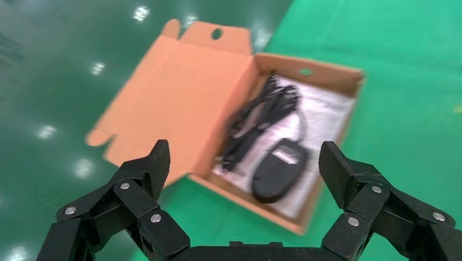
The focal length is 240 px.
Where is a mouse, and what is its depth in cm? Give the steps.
Position in the image: (278, 173)
Edges: (256, 199), (299, 145)
Span in pixels = √((299 - 256)² + (199 - 145)²) = 69 px
Real span ≈ 10.1 cm
Distance = focal length · real span / span in pixels = 240 · 10.1 / 69 = 35.1 cm
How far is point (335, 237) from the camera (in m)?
0.077
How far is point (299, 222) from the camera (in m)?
0.319
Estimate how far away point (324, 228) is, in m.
0.308
